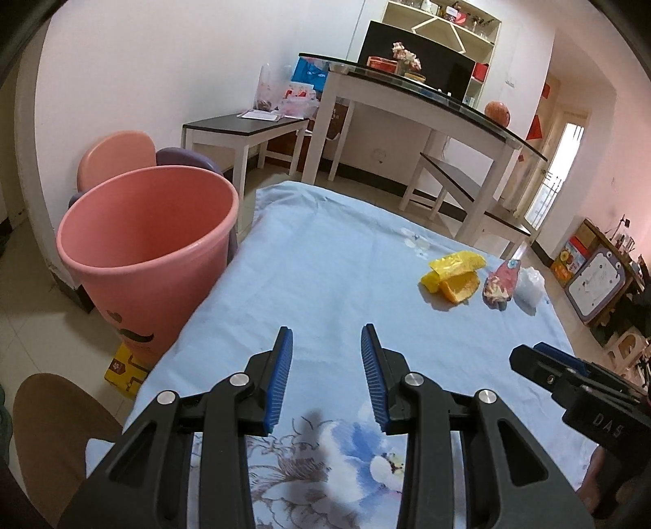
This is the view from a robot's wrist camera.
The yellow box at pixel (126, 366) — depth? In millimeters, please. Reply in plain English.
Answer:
Looking through the camera, the yellow box at pixel (126, 366) is about 278 millimeters away.
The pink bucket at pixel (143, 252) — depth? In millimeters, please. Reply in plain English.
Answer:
Looking through the camera, the pink bucket at pixel (143, 252) is about 313 millimeters away.
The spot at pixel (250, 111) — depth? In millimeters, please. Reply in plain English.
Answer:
Looking through the camera, the spot at pixel (250, 111) is about 1208 millimeters away.
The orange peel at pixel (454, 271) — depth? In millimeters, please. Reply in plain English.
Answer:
Looking through the camera, the orange peel at pixel (454, 271) is about 262 millimeters away.
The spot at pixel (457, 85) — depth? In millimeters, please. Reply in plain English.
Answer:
Looking through the camera, the spot at pixel (457, 85) is about 1124 millimeters away.
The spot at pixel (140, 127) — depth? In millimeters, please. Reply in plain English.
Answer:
Looking through the camera, the spot at pixel (140, 127) is about 554 millimeters away.
